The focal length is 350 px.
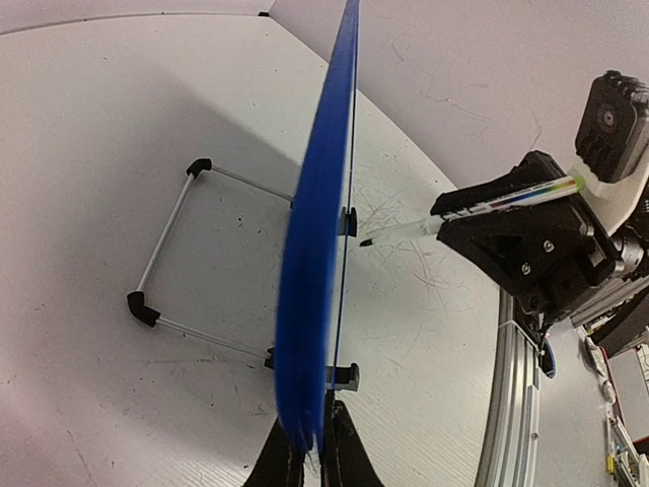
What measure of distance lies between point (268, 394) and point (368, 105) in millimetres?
587

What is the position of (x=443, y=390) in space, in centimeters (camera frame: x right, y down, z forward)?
(13.2, 15.8, 31.7)

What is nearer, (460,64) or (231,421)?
(231,421)

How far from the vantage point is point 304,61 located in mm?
603

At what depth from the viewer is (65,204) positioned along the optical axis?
0.674 feet

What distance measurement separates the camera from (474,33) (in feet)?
1.79

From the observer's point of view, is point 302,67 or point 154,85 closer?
point 154,85

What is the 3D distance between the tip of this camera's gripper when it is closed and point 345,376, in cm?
15.6

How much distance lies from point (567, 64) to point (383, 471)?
0.71 meters

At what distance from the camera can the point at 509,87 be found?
1.843ft

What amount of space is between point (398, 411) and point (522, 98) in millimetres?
610

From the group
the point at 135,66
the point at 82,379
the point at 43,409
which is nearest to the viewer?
the point at 43,409

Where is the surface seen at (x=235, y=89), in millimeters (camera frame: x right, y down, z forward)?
(-103, -190, 411)

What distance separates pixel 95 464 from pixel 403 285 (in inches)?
13.10

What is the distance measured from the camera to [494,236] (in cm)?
17.4

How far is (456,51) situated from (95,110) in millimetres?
631

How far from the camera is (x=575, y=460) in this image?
389 millimetres

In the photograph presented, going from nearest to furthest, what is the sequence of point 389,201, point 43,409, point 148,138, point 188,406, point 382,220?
point 43,409
point 188,406
point 148,138
point 382,220
point 389,201

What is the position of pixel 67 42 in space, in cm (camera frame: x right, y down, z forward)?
(-29.1, -22.9, 28.7)

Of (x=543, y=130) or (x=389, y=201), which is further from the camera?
(x=543, y=130)

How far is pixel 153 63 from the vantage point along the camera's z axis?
35.0cm

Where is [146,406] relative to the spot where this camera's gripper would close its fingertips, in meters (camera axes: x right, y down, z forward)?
(-0.100, 0.048, 0.077)

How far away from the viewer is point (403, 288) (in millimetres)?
374

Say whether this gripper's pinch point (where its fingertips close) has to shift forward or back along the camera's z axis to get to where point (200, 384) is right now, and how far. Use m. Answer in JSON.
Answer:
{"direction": "forward", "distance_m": 0.104}

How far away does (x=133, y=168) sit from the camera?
25.7 cm

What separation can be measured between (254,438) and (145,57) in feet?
1.37

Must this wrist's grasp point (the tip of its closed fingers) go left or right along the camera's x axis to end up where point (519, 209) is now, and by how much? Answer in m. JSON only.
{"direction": "right", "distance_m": 0.106}
